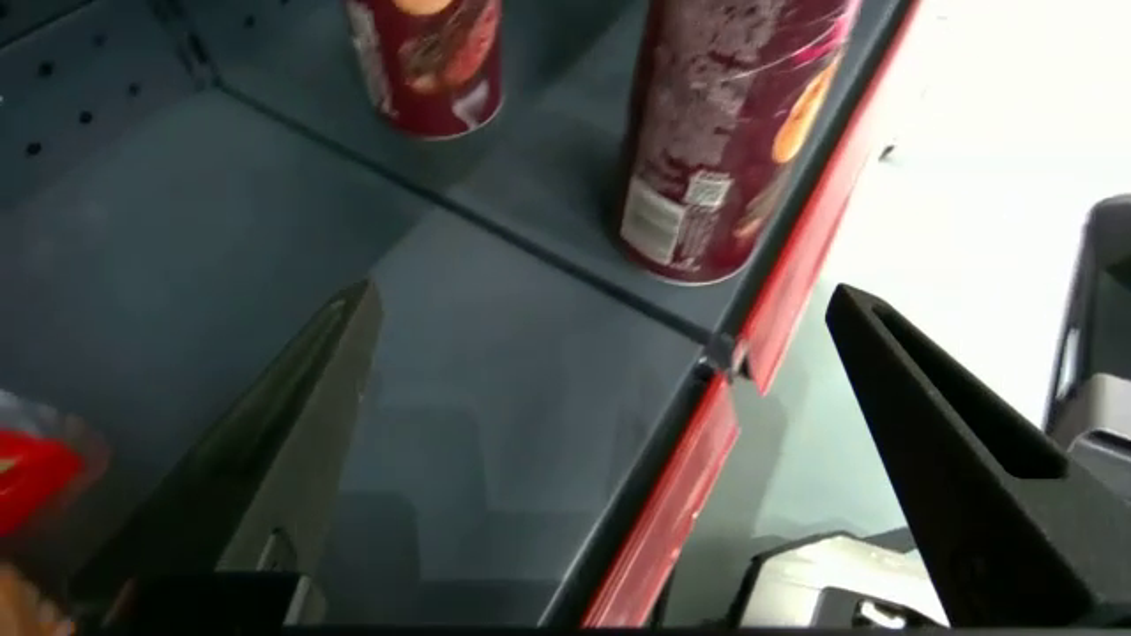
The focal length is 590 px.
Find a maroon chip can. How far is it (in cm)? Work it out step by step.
Location: (426, 41)
Edge pixels: (361, 69), (499, 69)
Size in pixels = 499 - 361 = 138 px
Actual size ≈ 6.3 cm
Depth = focal length × actual size / size in pixels = 590 × 6.3 / 138 = 26.9 cm
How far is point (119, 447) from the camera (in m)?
0.20
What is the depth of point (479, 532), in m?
0.19
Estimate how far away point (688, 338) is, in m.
0.23
